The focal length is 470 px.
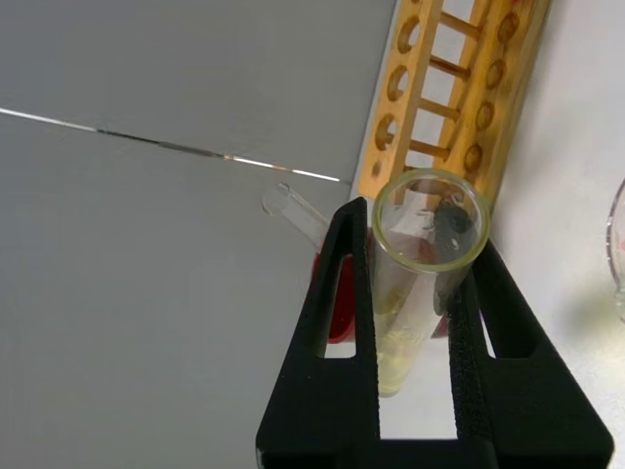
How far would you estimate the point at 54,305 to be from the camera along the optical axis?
44.5 cm

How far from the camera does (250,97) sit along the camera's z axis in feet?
1.484

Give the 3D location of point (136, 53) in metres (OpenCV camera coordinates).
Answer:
(-0.148, -0.155, 0.412)

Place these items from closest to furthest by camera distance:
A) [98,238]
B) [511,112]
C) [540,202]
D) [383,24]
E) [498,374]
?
[498,374]
[540,202]
[511,112]
[98,238]
[383,24]

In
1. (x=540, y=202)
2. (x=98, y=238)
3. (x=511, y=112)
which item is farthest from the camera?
(x=98, y=238)

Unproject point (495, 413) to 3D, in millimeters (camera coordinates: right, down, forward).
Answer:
(28, 27, 69)

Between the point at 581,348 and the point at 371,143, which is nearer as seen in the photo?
the point at 581,348

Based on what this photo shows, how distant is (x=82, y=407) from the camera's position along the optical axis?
47.8 centimetres

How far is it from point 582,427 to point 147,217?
434 millimetres

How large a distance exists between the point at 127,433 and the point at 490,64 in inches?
19.25

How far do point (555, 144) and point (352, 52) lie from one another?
26.6 centimetres

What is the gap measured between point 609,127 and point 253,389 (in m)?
0.447

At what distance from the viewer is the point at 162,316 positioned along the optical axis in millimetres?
482

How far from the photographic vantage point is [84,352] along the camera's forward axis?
0.465 metres

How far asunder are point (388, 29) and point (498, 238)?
28.5 centimetres

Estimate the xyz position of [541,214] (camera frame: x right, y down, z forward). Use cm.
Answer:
(14.0, -1.2, 27.1)

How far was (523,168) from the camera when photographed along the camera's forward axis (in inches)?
11.37

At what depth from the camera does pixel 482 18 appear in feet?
1.062

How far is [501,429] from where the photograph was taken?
0.067 metres

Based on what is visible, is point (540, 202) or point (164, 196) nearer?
point (540, 202)

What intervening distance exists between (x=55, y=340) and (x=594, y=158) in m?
0.465

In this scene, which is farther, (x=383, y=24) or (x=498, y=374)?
(x=383, y=24)

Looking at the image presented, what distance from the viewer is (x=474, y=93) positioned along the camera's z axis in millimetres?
320
